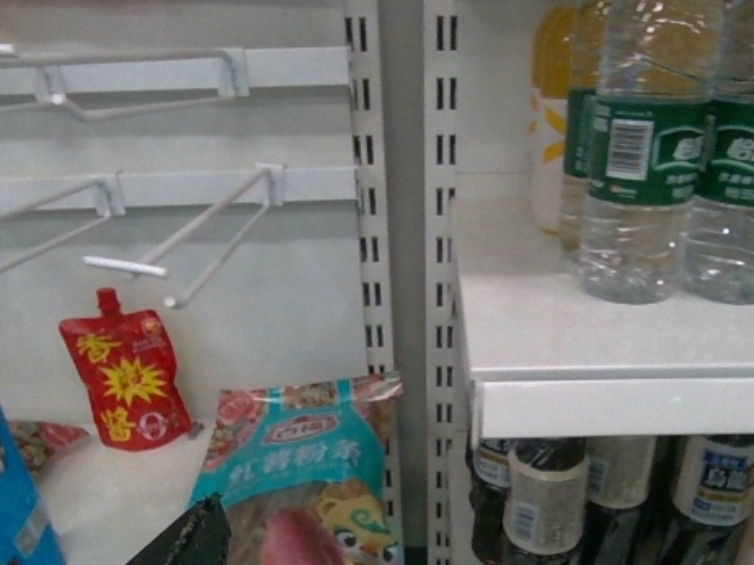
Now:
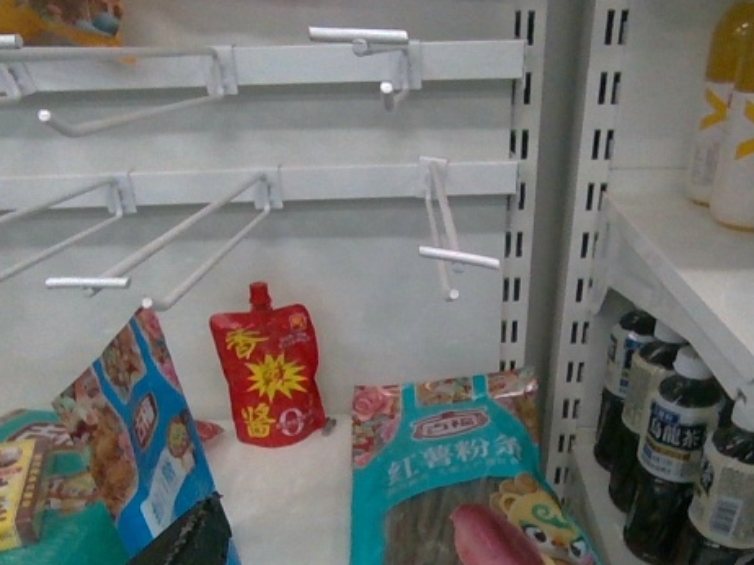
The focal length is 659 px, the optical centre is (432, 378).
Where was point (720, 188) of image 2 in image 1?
[536, 193]
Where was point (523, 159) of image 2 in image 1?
[369, 164]
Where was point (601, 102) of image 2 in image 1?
[440, 107]
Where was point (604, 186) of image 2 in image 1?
[452, 191]
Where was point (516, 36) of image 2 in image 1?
[346, 43]
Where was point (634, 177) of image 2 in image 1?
[479, 181]
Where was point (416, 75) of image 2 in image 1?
[242, 83]
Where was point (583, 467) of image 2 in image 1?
[452, 472]
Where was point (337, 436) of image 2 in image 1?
[201, 440]
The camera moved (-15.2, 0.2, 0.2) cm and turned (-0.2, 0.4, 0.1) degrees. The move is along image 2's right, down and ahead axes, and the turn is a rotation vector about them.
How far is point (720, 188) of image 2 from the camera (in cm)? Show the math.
Match in image 1: (536, 193)
Lens distortion: small
Without the rotation = (536, 193) rotated by (0.2, -0.4, -0.1) degrees = (531, 191)
Disparity in x = 531 - 720 = -189 px
Pixels from centre = 531 - 432 = 99 px
Depth = (focal length · move right - pixels from centre · move ahead) / disparity = (659 · (-15.2) - 99 · 0.2) / (-189) = (-10016.8 - 19.8) / (-189) = -10036.6 / (-189) = 53.1 cm
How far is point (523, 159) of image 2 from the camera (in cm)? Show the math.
Match in image 1: (369, 164)
Lens distortion: small
Without the rotation = (369, 164) rotated by (0.2, -0.4, -0.1) degrees = (364, 161)
Disparity in x = 364 - 523 = -159 px
Pixels from centre = 364 - 432 = -68 px
Depth = (focal length · move right - pixels from centre · move ahead) / disparity = (659 · (-15.2) - (-68) · 0.2) / (-159) = (-10016.8 - (-13.6)) / (-159) = -10003.2 / (-159) = 62.9 cm
